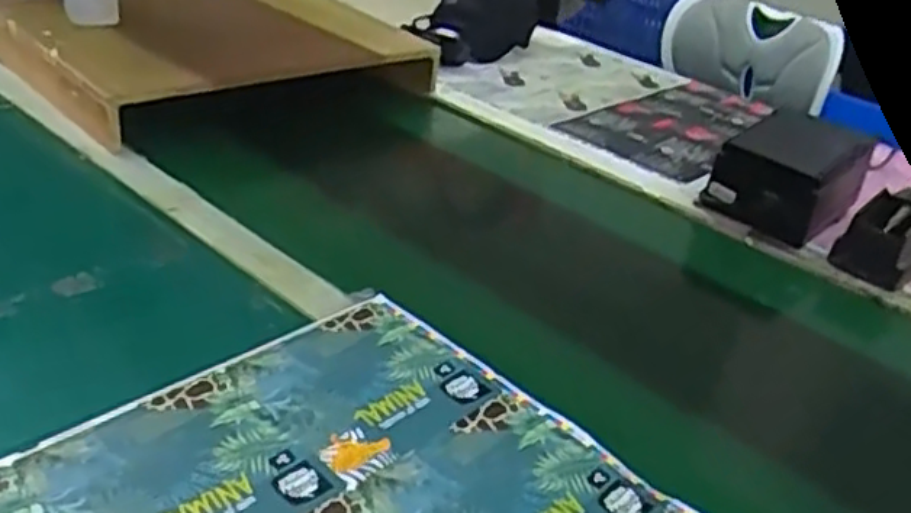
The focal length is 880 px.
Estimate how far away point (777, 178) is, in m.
0.877
